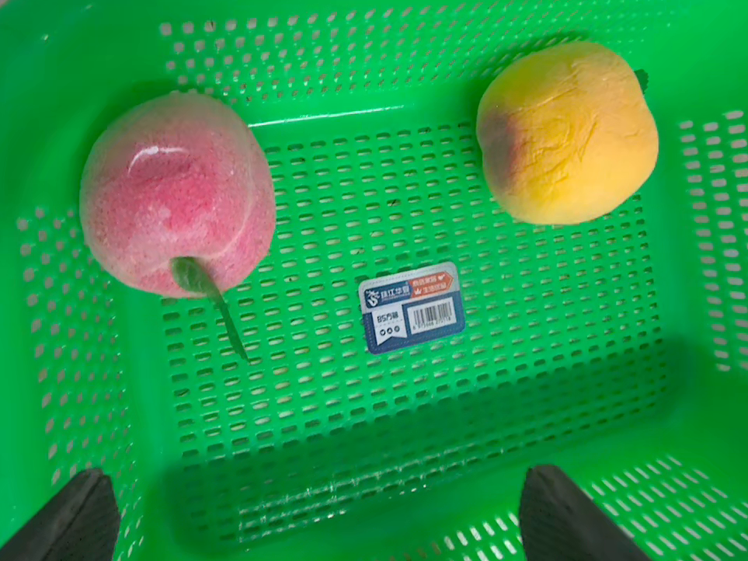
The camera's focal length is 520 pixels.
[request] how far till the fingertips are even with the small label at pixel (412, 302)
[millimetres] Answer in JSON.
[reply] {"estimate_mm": 149}
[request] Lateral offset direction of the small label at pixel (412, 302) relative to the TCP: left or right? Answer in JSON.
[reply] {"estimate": "right"}
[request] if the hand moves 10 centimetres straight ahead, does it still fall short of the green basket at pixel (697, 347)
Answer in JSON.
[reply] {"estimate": true}
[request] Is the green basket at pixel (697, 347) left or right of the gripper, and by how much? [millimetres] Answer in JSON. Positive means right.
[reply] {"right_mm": 221}
